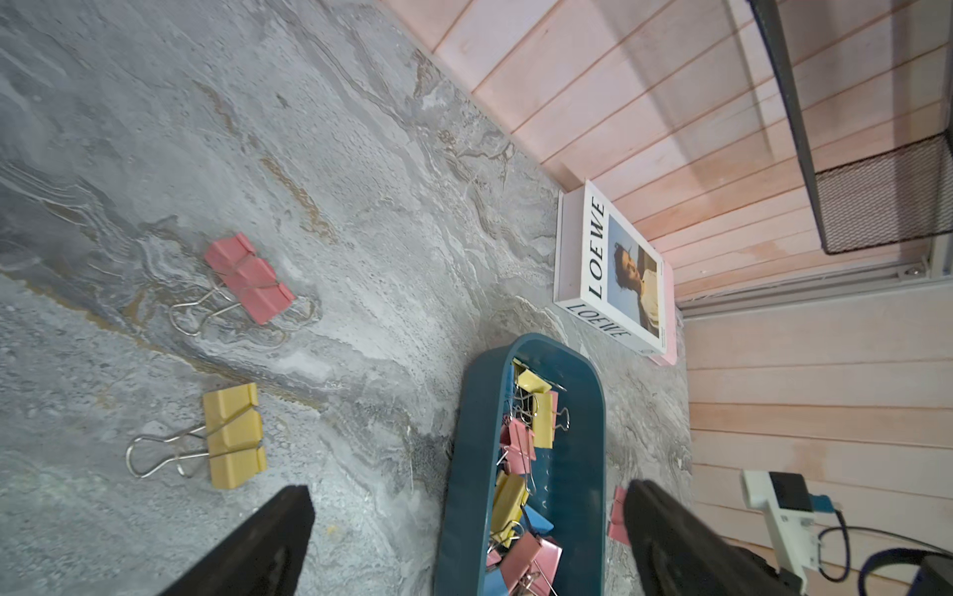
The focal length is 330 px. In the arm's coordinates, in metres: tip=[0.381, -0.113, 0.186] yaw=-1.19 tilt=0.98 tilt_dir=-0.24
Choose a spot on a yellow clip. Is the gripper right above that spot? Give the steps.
Yellow clip: pixel (233, 466)
Going straight down, the gripper lands at: (297, 442)
Offset right in the image: about -0.037 m
Offset up in the image: about -0.008 m
Image right, in the arm's axes = (cos(yaw), sin(yaw)) = (cos(-1.19), sin(-1.19)) = (0.372, -0.928)
Image up, in the arm's axes = (-sin(yaw), cos(yaw)) = (0.928, 0.372)
Move = offset right * image right + offset up * image up = -0.037 * (0.372, -0.928) + (-0.008) * (0.928, 0.372) = (-0.021, 0.031) m
New position = tip + move = (0.381, -0.113) + (-0.021, 0.031) = (0.360, -0.082) m
Length of the move = sqrt((-0.021)^2 + 0.031^2) = 0.037 m
Lined up (within 0.02 m)? 0.037 >= 0.02, so no
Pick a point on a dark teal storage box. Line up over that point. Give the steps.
Dark teal storage box: pixel (567, 499)
Going straight down, the gripper lands at: (297, 442)
Offset right in the image: about 0.258 m
Offset up in the image: about -0.067 m
Image right, in the arm's axes = (cos(yaw), sin(yaw)) = (cos(-1.19), sin(-1.19)) = (0.372, -0.928)
Image up, in the arm's axes = (-sin(yaw), cos(yaw)) = (0.928, 0.372)
Move = offset right * image right + offset up * image up = 0.258 * (0.372, -0.928) + (-0.067) * (0.928, 0.372) = (0.034, -0.264) m
New position = tip + move = (0.381, -0.113) + (0.034, -0.264) = (0.415, -0.377) m
Length of the move = sqrt(0.034^2 + (-0.264)^2) = 0.266 m
Lined up to begin with (within 0.02 m)? 0.266 >= 0.02, so no
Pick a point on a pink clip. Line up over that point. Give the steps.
Pink clip: pixel (517, 435)
Going straight down, the gripper lands at: (297, 442)
Offset right in the image: about 0.184 m
Offset up in the image: about -0.005 m (as if seen from straight overhead; perspective puts the point's pixel above the landing spot)
Image right, in the arm's axes = (cos(yaw), sin(yaw)) = (cos(-1.19), sin(-1.19)) = (0.372, -0.928)
Image up, in the arm's axes = (-sin(yaw), cos(yaw)) = (0.928, 0.372)
Move = offset right * image right + offset up * image up = 0.184 * (0.372, -0.928) + (-0.005) * (0.928, 0.372) = (0.064, -0.173) m
New position = tip + move = (0.381, -0.113) + (0.064, -0.173) = (0.445, -0.286) m
Length of the move = sqrt(0.064^2 + (-0.173)^2) = 0.184 m
Lined up to begin with (within 0.02 m)? 0.184 >= 0.02, so no
